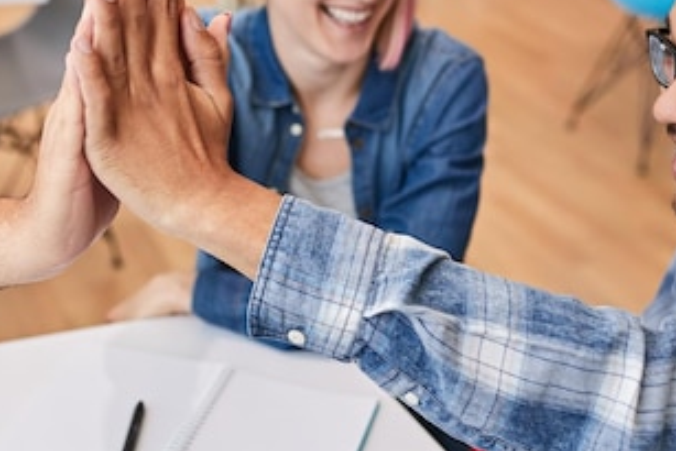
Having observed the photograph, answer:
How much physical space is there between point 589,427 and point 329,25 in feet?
3.41

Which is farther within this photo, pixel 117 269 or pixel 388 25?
pixel 117 269

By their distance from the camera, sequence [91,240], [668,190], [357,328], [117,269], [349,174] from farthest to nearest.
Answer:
[668,190] > [117,269] > [349,174] > [91,240] > [357,328]

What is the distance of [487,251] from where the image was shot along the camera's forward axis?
3.93 meters

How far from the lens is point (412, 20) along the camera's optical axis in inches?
81.4

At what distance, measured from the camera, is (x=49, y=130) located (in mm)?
1260

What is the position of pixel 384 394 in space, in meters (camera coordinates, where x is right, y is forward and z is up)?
(0.06, 1.65, -0.21)

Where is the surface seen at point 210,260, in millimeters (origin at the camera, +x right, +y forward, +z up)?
(-186, 1878, -51)

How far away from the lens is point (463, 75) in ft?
6.71

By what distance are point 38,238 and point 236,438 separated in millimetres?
358

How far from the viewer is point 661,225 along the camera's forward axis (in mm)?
4209

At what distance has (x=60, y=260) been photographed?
1.37 metres

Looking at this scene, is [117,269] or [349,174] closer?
[349,174]

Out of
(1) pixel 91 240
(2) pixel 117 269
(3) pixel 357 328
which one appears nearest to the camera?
(3) pixel 357 328

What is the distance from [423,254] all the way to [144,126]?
28 cm

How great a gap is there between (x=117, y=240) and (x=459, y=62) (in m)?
2.01

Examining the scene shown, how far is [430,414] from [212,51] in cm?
42

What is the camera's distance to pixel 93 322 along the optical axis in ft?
11.1

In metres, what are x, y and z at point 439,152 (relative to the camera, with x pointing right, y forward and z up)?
(0.16, 2.01, 0.11)

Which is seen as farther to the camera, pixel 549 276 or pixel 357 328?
pixel 549 276

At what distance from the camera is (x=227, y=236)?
1148 mm

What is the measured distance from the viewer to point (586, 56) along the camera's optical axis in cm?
568

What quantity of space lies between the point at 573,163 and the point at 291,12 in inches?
108
